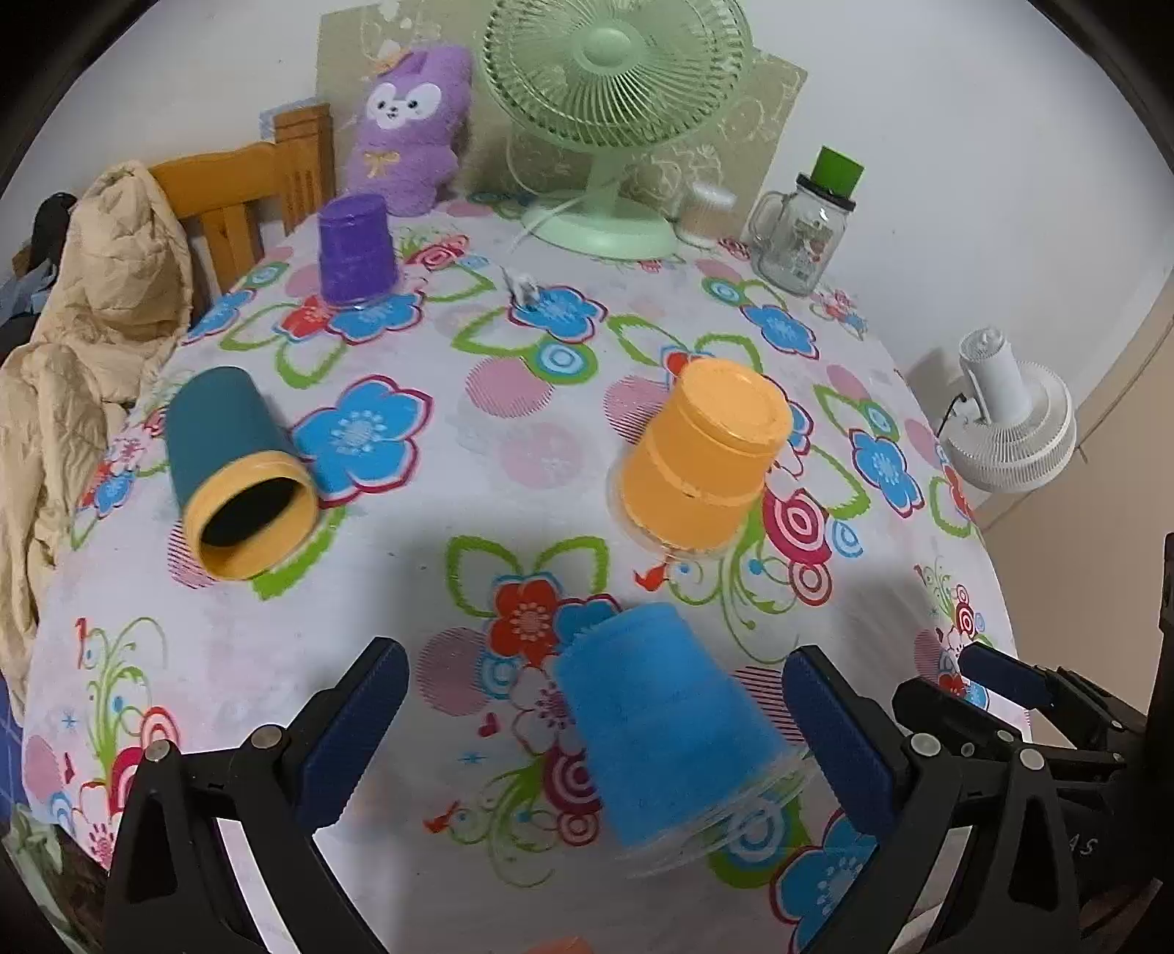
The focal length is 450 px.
What's the distance to the table at x=470, y=456 from the camera position?
=> Somewhere near 23.2 centimeters.
What's the distance to the jar at x=804, y=228 from the camera position?
=> Somewhere near 38.2 centimeters.
What's the distance to the orange cup at x=698, y=456 from the camera position?
=> Somewhere near 17.7 centimeters.
What's the distance to the teal cup at x=232, y=470 from the camera position?
=> Somewhere near 13.6 centimeters.
What's the distance to the purple cup at x=356, y=250 from the camera position?
=> Somewhere near 25.1 centimeters.
What's the distance to the blue cup at x=661, y=727 from the camera position?
=> Somewhere near 11.8 centimeters.
Could you tell me how long the orange cup at x=698, y=456 is in the real world?
=> I make the orange cup at x=698, y=456 about 9.4 centimeters.
